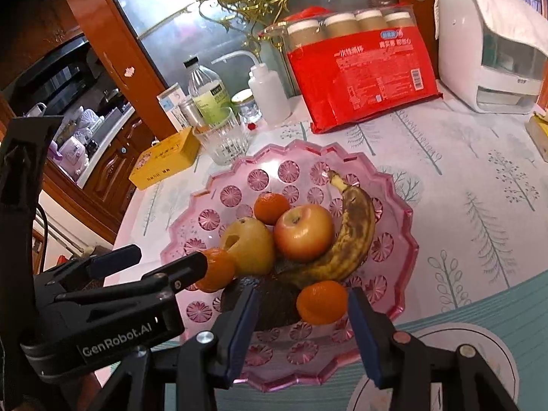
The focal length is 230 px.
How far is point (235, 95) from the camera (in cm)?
44.0
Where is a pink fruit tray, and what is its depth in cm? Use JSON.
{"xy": [298, 353], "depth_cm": 18.1}
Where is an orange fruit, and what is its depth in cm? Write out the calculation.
Location: (321, 303)
Opposite edges: (318, 282), (326, 324)
Size in pixels = √((326 − 318)² + (324 − 282)²) = 43 px
True size ≈ 3.6 cm
Distance from the camera = focal length × true size / size in pixels = 230 × 3.6 / 43 = 19.3 cm
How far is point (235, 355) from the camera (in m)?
0.074
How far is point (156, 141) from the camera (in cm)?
127.7
